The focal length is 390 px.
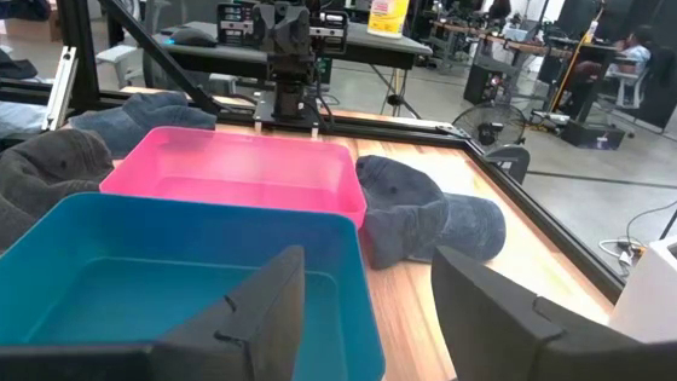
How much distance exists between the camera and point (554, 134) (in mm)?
3774

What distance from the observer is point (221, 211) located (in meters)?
0.35

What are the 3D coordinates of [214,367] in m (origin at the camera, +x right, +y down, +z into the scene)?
(-0.014, 0.020, 0.043)

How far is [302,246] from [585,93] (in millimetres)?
4103

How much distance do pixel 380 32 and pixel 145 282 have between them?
987 mm

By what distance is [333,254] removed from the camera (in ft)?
1.25

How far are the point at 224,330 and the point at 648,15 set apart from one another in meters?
5.01

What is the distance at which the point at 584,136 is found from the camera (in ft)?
11.85

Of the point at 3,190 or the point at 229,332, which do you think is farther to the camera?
the point at 3,190

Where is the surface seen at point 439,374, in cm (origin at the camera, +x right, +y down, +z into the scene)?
(8.3, 15.0, 31.7)

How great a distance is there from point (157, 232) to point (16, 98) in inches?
21.96

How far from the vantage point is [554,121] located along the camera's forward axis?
3.69 m

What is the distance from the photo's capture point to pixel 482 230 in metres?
0.46

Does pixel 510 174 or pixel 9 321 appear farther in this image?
pixel 510 174

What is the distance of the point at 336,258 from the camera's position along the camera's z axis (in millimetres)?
380

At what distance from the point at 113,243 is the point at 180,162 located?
197 mm

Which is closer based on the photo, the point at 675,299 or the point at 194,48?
the point at 675,299

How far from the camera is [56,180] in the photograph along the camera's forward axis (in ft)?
1.44

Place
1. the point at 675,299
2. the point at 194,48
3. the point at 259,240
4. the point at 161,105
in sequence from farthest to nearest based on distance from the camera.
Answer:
the point at 194,48 > the point at 161,105 > the point at 259,240 > the point at 675,299

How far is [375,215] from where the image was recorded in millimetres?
427

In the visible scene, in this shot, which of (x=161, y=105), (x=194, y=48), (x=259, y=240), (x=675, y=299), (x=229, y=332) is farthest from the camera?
(x=194, y=48)

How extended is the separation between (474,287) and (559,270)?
0.46m

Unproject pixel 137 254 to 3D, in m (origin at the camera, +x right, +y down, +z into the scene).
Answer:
(-0.192, 0.061, 0.370)
